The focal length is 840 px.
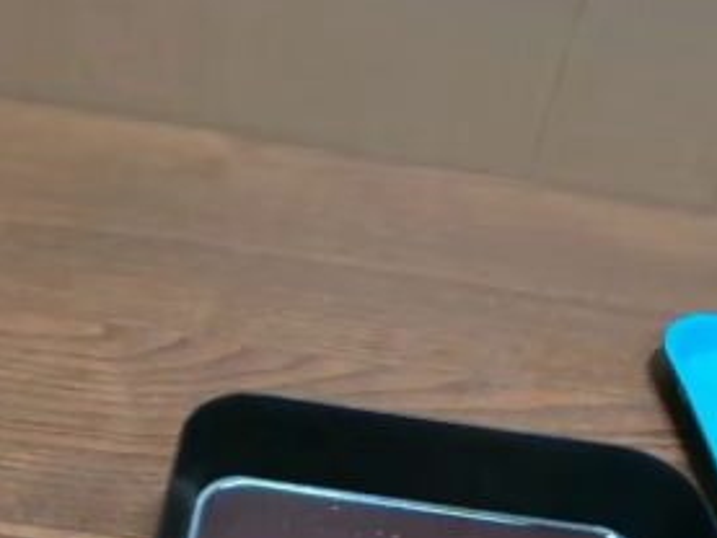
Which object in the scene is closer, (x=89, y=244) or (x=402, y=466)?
(x=402, y=466)

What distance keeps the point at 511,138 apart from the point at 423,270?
0.17m

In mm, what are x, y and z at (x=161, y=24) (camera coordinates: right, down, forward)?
(-133, -165, 559)

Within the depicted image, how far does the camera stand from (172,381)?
36.6 cm

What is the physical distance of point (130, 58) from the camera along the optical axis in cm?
57.0

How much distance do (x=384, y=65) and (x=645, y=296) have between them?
0.751 ft

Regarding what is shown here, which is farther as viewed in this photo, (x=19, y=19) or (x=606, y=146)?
(x=606, y=146)

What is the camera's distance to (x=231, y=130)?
0.60 meters

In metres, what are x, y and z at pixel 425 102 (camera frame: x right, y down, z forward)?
(0.047, -0.117, 0.591)

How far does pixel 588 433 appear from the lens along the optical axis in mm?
391

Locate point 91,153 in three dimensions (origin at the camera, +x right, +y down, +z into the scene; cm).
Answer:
(-17.3, -7.5, 53.7)

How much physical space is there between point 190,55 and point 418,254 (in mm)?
214

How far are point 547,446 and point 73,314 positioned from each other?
0.734 ft

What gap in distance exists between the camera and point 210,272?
44.7 cm

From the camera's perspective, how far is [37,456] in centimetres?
31.5

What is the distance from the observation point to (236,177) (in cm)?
54.5

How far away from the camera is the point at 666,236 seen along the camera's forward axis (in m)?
0.59

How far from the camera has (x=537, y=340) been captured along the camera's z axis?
1.470ft

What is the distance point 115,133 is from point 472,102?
24.8 centimetres

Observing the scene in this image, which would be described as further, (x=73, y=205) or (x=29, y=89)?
(x=29, y=89)

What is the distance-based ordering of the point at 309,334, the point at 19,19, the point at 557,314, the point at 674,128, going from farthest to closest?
the point at 674,128 > the point at 19,19 > the point at 557,314 > the point at 309,334

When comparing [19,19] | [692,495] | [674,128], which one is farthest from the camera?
[674,128]

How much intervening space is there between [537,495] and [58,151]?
370 mm
